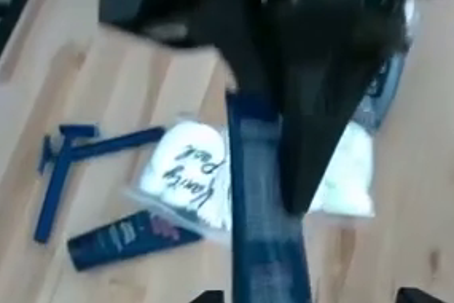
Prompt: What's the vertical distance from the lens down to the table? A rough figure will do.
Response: 0.38 metres

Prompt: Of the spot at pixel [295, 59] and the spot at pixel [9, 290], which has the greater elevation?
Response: the spot at pixel [295, 59]

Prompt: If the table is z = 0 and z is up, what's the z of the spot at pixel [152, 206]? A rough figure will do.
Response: 0.02 metres

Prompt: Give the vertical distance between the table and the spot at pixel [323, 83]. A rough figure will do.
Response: 0.23 metres

